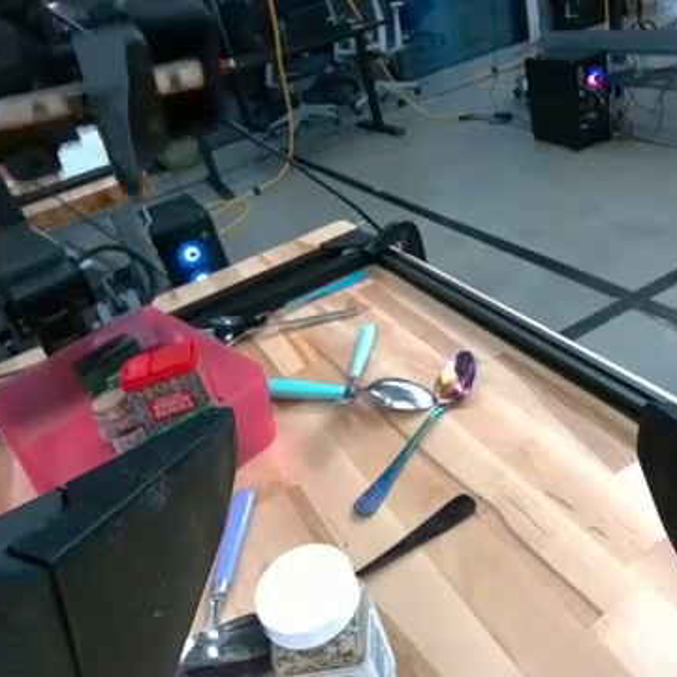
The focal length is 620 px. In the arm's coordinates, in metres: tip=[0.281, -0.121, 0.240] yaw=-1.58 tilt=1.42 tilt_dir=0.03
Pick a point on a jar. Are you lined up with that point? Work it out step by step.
Jar: pixel (309, 602)
Where the gripper would land if it went straight down: below the picture
Gap right in the picture ≈ -0.086 m
Gap up in the picture ≈ 0.084 m
Picture right, in the arm's axes = (cos(yaw), sin(yaw)) = (cos(-1.58), sin(-1.58)) = (-0.009, -1.000)
Picture up, in the arm's axes = (-sin(yaw), cos(yaw)) = (1.000, -0.009)
Move = gap right × picture right + gap up × picture up = -0.086 × (-0.009, -1.000) + 0.084 × (1.000, -0.009) = (0.085, 0.085) m
Target = tip + move = (0.281, -0.121) + (0.085, 0.085) = (0.366, -0.036) m
Distance to move = √(0.085² + 0.085²) = 0.120 m
Lined up (within 0.02 m)? 0.120 ≥ 0.02, so no
